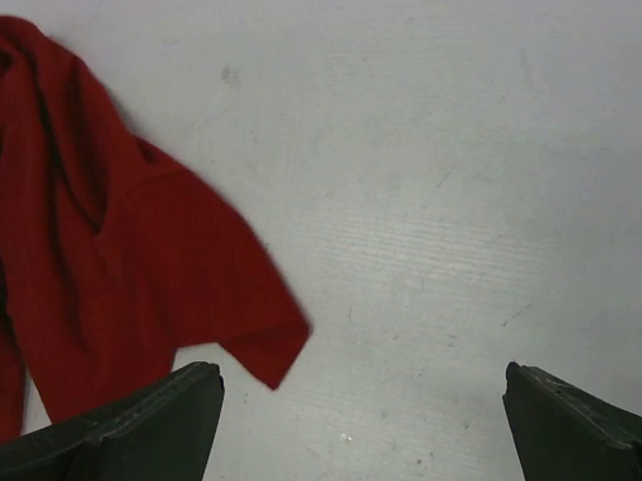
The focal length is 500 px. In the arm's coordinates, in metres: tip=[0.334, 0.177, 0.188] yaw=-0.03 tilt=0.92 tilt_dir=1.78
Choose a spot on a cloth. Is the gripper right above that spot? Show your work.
Cloth: pixel (104, 261)
Where the gripper would land: (441, 317)
Gap right in the picture ≈ -0.252 m
Gap up in the picture ≈ 0.038 m
Picture right, in the arm's axes = (cos(yaw), sin(yaw)) = (cos(-0.03), sin(-0.03)) = (1.000, -0.030)
Picture up, in the arm's axes = (-sin(yaw), cos(yaw)) = (0.030, 1.000)
Move = gap right * picture right + gap up * picture up = -0.252 * (1.000, -0.030) + 0.038 * (0.030, 1.000) = (-0.251, 0.046) m
Target = tip + move = (0.334, 0.177) + (-0.251, 0.046) = (0.083, 0.223) m
Length of the move = sqrt((-0.251)^2 + 0.046^2) = 0.255 m
Lined up (within 0.02 m)? 0.255 >= 0.02, so no
